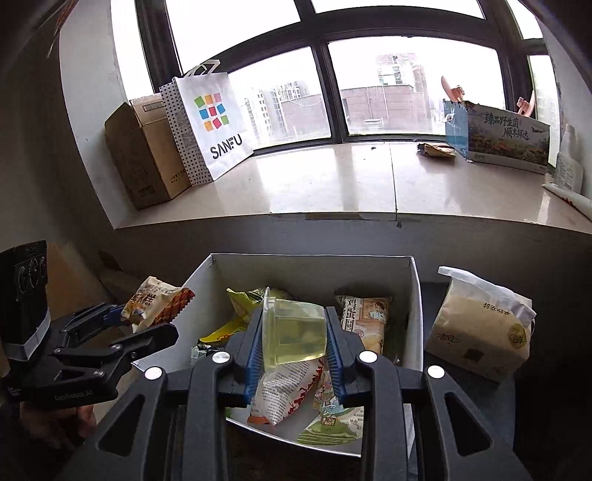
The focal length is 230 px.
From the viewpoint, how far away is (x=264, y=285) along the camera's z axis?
0.337 metres

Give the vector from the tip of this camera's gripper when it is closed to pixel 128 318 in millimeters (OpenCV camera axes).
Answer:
(-139, 16, 22)

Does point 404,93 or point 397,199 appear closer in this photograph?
point 397,199

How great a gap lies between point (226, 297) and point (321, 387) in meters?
0.224

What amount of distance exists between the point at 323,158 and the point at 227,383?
25.08 inches

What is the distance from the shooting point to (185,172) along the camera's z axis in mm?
709

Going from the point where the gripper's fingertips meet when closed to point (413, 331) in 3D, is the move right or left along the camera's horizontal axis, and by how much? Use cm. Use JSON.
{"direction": "right", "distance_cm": 11.8}

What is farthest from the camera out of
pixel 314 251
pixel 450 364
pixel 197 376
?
pixel 314 251

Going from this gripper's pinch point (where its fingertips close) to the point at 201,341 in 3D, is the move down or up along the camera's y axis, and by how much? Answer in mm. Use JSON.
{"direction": "down", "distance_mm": 84}

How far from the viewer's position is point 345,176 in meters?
0.448

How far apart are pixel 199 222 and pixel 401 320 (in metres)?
0.422

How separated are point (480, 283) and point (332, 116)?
2.477 feet

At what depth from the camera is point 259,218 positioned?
1.284 feet

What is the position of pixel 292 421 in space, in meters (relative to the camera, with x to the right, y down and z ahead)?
(0.001, 0.192, 0.214)

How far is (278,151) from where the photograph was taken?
843 mm

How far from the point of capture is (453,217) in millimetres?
259

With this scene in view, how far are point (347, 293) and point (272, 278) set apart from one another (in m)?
0.107

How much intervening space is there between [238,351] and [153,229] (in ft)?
1.968

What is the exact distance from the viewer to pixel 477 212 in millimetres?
248

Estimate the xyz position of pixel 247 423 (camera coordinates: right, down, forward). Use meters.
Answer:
(-0.055, 0.209, 0.225)

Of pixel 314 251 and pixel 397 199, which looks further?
pixel 314 251

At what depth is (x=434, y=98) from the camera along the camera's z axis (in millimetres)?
532

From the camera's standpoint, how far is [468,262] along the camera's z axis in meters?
0.282

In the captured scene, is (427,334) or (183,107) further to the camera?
(183,107)

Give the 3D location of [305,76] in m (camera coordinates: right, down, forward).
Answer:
(0.051, -0.667, 0.653)

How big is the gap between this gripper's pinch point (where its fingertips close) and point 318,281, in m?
0.171

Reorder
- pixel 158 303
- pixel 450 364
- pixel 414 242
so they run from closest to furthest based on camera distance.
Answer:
pixel 158 303 < pixel 450 364 < pixel 414 242
